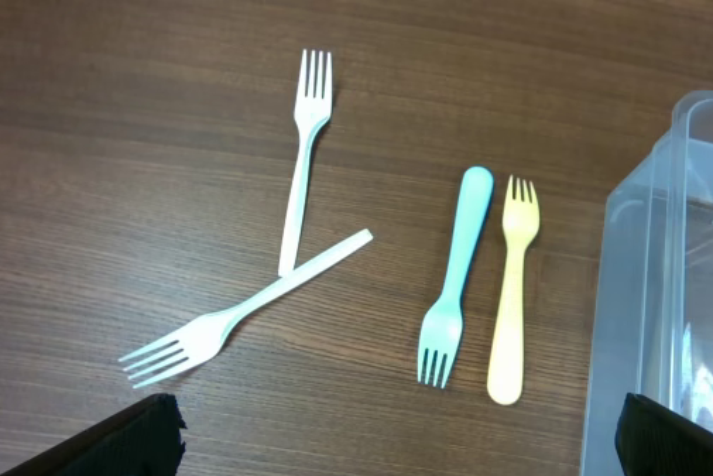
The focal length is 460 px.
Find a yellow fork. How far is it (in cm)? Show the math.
Pixel: (521, 204)
Edges: (503, 404), (524, 181)
Span in pixels = √((524 - 503)² + (404 - 181)²) = 224 px
True span ≈ 15.8 cm
Distance from the camera = focal length × true span / span in pixels = 460 × 15.8 / 224 = 32.4 cm
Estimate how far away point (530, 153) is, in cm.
34.7
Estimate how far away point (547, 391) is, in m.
0.290
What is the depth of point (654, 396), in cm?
21.2
